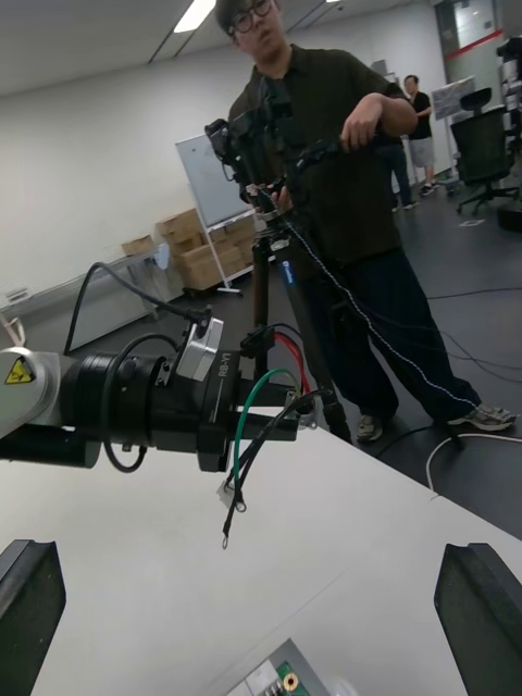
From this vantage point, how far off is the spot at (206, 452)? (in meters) Around 0.35 m.
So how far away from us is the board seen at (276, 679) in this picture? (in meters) That's 0.26 m.
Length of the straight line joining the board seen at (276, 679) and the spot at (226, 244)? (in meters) Just about 4.84 m.
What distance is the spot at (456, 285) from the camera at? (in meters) Roughly 3.04 m from the viewpoint.
